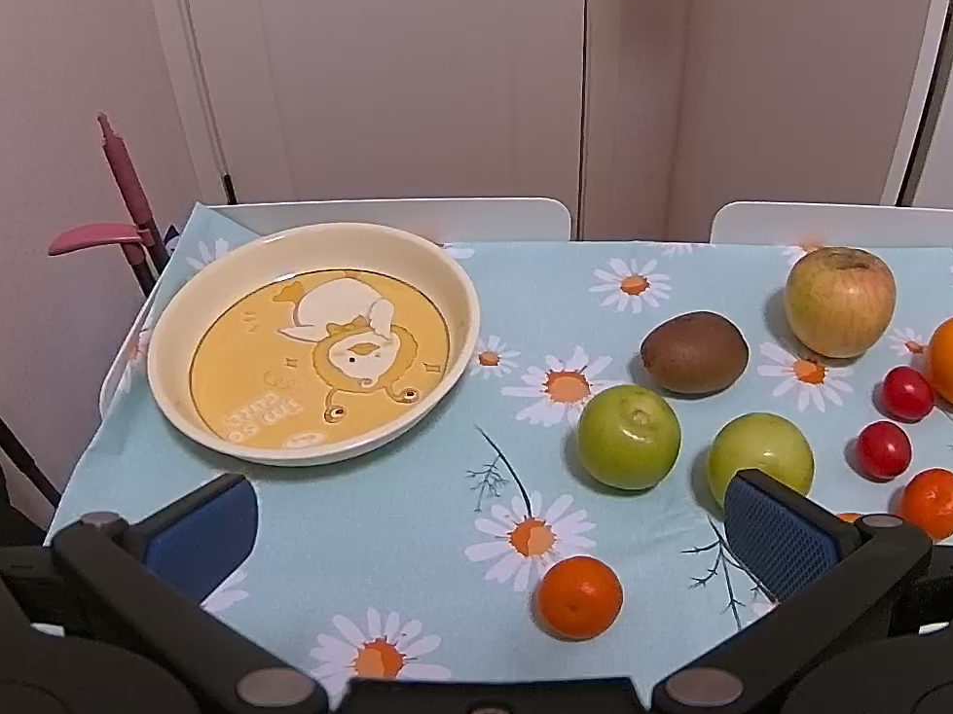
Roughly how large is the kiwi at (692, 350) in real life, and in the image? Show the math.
True span ≈ 4.8 cm
Edges: (676, 317), (713, 392)
Span in pixels = √((713 − 676)² + (392 − 317)²) = 84 px
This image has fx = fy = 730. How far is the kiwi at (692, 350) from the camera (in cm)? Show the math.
Depth = focal length × true span / span in pixels = 730 × 4.8 / 84 = 41.7 cm
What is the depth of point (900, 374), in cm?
37.7
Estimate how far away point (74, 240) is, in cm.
61.7
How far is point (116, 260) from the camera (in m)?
1.143
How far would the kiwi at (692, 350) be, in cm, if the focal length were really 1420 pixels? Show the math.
Depth = focal length × true span / span in pixels = 1420 × 4.8 / 84 = 81.1 cm
